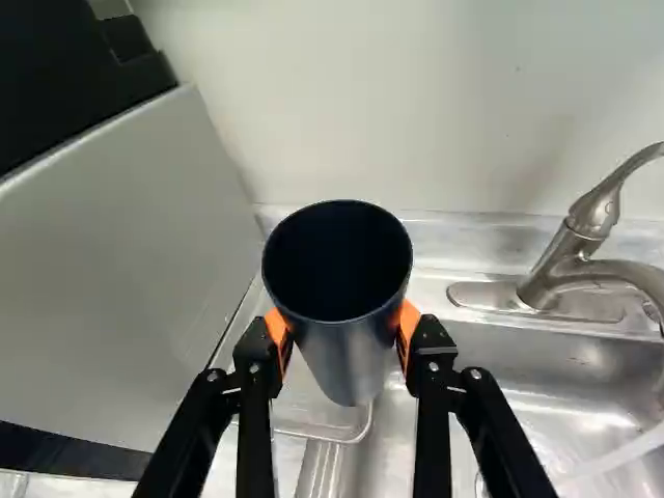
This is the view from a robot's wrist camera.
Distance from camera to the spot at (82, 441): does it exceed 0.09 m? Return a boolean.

True

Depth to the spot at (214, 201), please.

0.347 m

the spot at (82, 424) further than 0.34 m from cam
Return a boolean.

False

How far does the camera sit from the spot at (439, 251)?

0.470 m

